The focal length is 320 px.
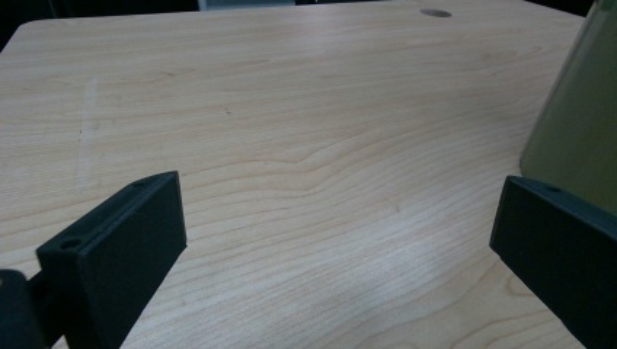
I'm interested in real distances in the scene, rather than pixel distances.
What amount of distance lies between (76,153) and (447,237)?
22.1 centimetres

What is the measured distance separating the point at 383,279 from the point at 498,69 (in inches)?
11.74

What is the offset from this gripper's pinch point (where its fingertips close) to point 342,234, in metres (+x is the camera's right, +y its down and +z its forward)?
(0.007, 0.023, 0.044)

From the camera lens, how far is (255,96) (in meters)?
0.26

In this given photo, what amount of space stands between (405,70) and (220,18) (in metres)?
0.26

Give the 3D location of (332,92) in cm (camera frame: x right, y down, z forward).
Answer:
(2.2, -7.0, 27.0)

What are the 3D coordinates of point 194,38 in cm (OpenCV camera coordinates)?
(-12.7, -15.2, 35.2)

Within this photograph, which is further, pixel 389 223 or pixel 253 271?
pixel 389 223

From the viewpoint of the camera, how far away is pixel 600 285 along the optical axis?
6.3 cm

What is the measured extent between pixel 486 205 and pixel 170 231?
16.5 centimetres

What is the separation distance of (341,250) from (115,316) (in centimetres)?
10.3

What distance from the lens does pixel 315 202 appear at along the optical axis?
17.2 cm

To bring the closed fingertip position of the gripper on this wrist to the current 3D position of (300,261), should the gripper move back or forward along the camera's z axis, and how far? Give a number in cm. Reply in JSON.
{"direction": "forward", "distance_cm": 3.1}

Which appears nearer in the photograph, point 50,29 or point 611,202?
point 611,202

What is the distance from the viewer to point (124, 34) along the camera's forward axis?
0.35 meters

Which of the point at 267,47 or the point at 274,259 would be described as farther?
the point at 267,47

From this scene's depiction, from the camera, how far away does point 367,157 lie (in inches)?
8.02

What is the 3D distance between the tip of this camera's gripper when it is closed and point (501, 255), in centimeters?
5.3

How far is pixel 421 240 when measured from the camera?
15.6cm

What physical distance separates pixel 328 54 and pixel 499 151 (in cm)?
19.7

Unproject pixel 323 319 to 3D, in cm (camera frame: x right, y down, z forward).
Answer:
(0.7, 5.8, 12.4)

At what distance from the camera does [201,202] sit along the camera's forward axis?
0.17 m

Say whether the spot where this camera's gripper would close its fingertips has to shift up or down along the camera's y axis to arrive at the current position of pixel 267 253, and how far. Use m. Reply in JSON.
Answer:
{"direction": "down", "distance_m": 0.030}

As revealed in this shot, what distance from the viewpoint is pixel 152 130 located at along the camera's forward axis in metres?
0.21

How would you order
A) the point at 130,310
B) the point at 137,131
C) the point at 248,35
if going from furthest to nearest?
the point at 248,35, the point at 137,131, the point at 130,310

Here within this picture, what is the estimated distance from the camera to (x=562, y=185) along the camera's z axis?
0.548 feet

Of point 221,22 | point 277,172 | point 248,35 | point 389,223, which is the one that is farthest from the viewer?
point 221,22
